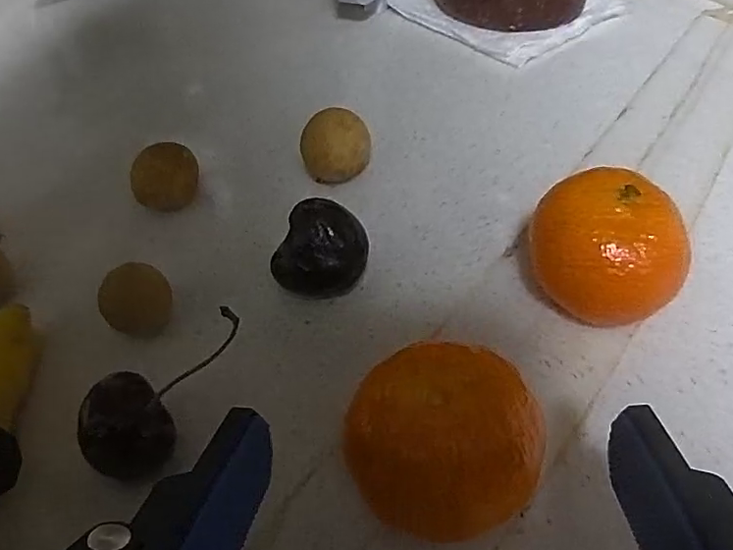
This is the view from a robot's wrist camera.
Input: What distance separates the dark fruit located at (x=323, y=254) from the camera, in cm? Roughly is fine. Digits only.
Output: 18
